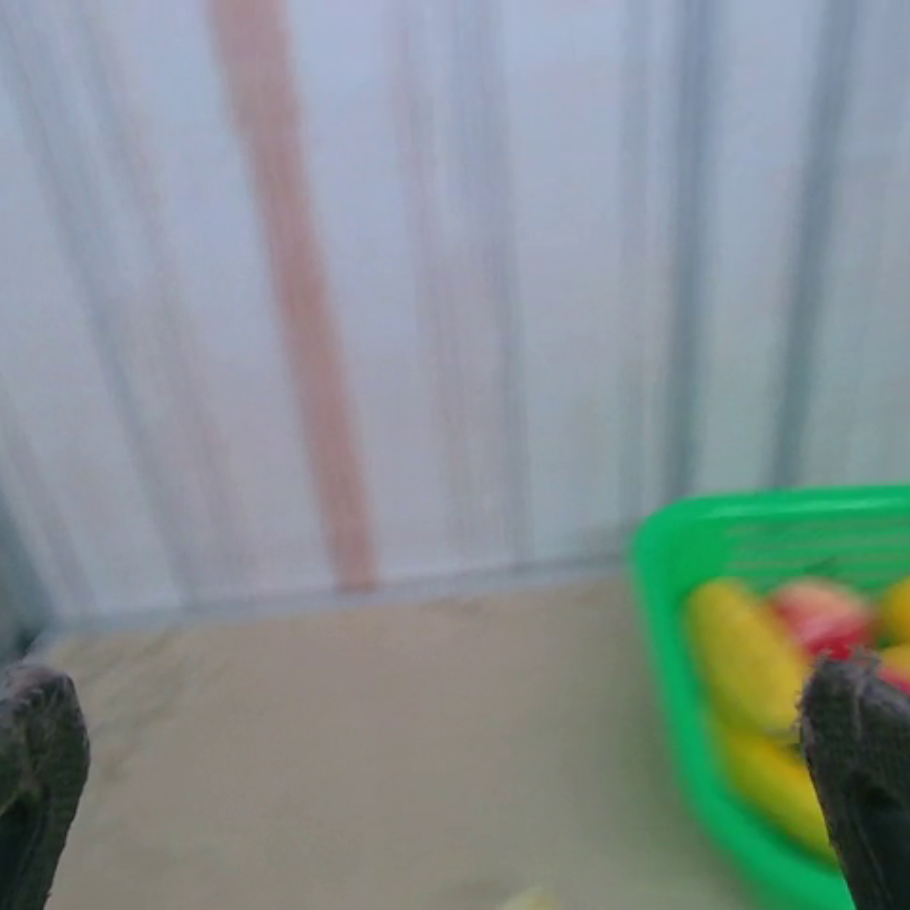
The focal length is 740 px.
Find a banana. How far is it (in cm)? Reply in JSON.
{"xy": [751, 664], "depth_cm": 39.0}
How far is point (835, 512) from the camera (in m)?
0.454
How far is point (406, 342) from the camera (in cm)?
52.5
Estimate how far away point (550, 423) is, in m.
0.558
